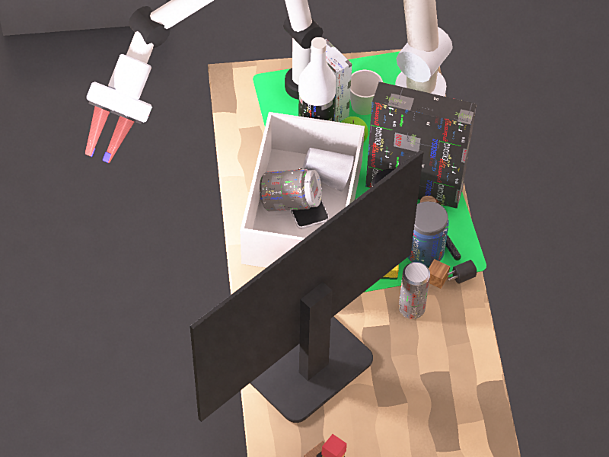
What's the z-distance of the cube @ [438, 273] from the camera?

Approximately 3.17 m

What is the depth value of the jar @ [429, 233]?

Approximately 3.12 m

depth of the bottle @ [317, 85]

Approximately 3.22 m

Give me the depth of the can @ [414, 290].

Approximately 3.06 m

